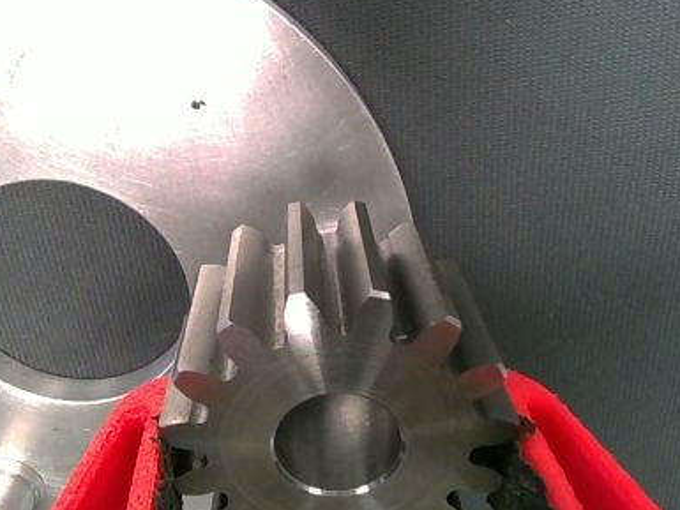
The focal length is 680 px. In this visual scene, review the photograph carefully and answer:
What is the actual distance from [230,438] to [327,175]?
5.3 centimetres

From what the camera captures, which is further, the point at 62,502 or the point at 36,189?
the point at 36,189

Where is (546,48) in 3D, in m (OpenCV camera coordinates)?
(0.034, -0.035, 0.116)

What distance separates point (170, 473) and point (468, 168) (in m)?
0.07

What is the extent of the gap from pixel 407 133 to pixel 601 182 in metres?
0.04

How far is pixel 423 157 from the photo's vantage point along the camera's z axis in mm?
124

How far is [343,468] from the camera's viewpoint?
0.285ft

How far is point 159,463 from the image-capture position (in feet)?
0.25

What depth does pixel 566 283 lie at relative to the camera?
13.9cm

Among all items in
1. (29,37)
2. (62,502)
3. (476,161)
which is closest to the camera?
(62,502)

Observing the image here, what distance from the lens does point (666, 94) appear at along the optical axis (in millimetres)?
122

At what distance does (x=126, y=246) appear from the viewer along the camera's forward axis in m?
0.13

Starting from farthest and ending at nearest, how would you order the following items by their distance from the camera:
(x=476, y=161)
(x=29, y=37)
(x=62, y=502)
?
(x=476, y=161), (x=29, y=37), (x=62, y=502)

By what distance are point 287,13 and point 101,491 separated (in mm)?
75

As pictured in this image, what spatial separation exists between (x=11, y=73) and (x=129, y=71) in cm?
1.9

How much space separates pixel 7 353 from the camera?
0.14 metres

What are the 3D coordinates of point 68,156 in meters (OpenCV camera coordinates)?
(-0.046, -0.017, 0.112)

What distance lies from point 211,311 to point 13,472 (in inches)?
3.52

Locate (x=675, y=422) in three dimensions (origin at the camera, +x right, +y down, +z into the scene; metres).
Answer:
(0.074, 0.037, 0.159)

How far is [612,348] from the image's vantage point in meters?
0.15

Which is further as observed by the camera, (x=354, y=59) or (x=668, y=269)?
(x=668, y=269)

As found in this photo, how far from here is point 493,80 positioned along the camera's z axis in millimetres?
118

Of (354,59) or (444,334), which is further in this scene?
(354,59)
